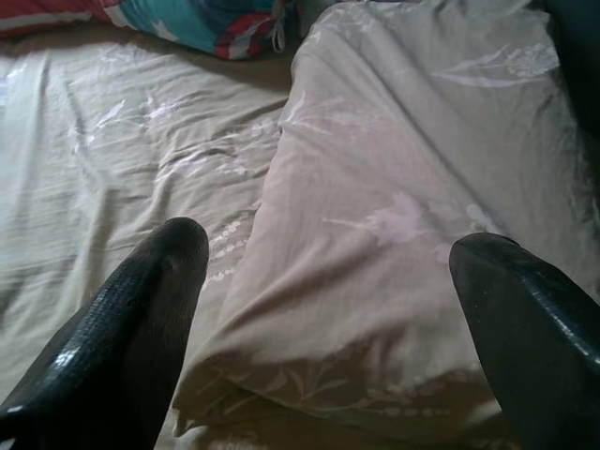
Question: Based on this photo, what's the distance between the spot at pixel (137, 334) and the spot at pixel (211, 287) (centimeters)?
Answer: 43 cm

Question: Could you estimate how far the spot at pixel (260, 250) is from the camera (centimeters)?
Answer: 39 cm

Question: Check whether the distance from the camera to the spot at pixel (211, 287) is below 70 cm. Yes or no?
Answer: yes

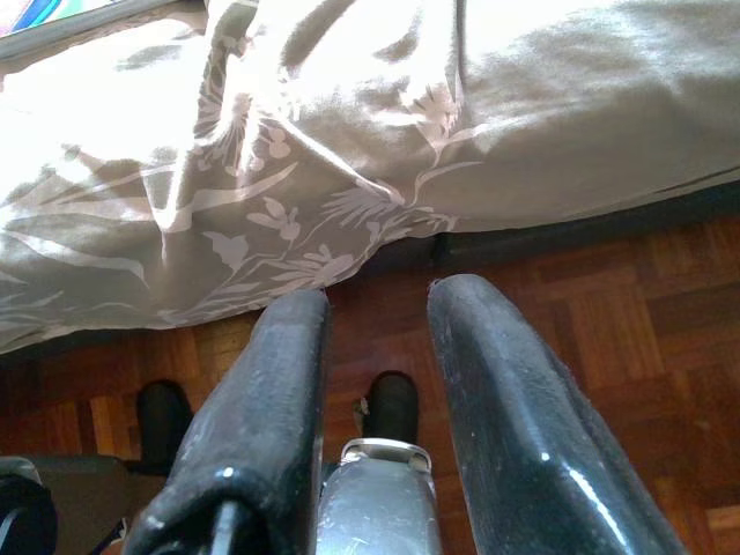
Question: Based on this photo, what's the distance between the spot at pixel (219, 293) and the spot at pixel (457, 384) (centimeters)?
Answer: 33 cm

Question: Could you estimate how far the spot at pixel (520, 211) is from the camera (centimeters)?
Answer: 35 cm

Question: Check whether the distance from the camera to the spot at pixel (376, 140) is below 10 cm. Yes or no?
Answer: no

